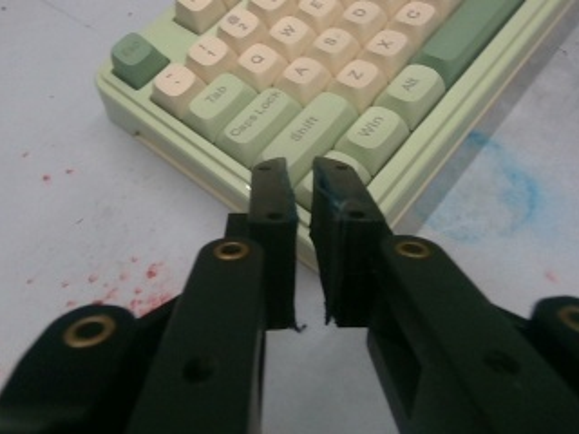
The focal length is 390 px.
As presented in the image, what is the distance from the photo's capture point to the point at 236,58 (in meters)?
0.161

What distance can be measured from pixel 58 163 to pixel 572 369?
0.211 m

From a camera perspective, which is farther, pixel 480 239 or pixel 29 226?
pixel 29 226

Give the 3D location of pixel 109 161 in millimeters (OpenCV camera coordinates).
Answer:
(-87, -27, 186)

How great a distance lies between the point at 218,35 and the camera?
165mm

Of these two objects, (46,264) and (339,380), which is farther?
(46,264)

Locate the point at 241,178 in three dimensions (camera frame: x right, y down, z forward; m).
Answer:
(-0.017, -0.014, 0.141)

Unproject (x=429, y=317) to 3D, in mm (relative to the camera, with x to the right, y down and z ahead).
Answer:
(22, 15, 61)

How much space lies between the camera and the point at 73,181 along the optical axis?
0.184m

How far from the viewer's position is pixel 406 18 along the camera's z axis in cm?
15.5

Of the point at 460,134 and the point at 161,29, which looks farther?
the point at 161,29

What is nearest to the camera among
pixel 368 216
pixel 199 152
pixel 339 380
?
pixel 368 216

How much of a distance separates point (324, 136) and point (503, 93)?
0.289 feet

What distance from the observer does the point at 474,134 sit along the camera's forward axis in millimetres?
161

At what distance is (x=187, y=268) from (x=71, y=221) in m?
0.064

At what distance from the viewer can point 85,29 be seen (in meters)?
0.239

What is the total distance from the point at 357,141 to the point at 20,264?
152 millimetres

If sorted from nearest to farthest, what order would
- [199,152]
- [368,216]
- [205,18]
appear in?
[368,216]
[199,152]
[205,18]

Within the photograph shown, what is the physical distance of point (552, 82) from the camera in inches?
6.56

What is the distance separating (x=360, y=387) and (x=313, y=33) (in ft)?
0.446

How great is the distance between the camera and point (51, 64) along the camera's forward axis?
22.9 centimetres

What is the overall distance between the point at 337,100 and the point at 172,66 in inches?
2.70

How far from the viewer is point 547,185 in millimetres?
147
